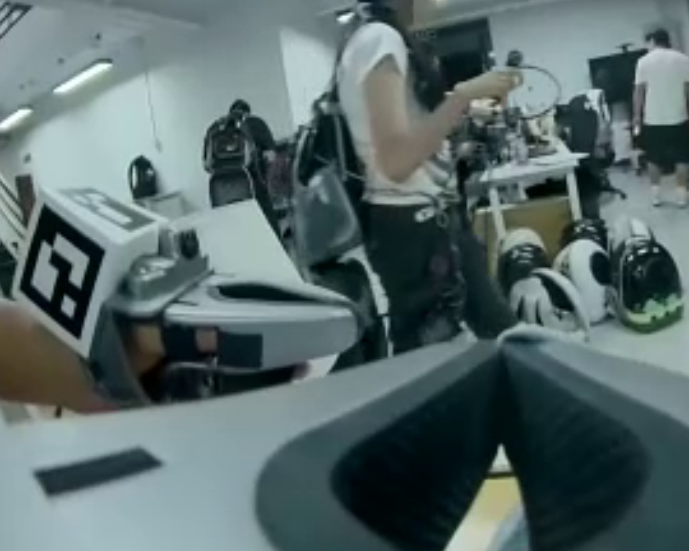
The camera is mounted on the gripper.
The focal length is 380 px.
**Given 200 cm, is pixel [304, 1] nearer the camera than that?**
No

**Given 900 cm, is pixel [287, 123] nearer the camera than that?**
Yes

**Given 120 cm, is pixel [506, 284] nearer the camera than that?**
No

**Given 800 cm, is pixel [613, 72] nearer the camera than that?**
Yes

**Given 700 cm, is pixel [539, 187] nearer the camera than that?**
Yes

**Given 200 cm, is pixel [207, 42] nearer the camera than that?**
No

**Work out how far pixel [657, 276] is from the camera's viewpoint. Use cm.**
135

